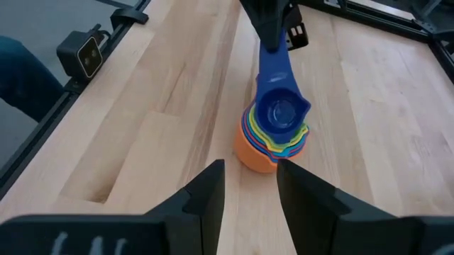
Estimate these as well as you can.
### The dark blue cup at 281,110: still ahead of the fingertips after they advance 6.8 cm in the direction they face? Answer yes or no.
Yes

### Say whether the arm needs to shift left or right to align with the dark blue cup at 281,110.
Right

